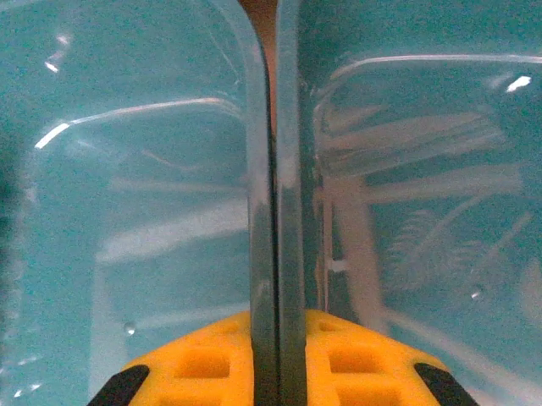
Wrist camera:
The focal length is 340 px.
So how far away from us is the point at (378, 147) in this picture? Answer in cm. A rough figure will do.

15cm.

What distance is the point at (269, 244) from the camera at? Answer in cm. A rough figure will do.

8cm.

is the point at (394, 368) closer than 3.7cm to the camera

No.

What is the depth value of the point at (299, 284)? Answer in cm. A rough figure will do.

7cm.

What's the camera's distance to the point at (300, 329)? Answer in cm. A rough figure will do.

7cm.

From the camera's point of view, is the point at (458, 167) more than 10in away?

No.

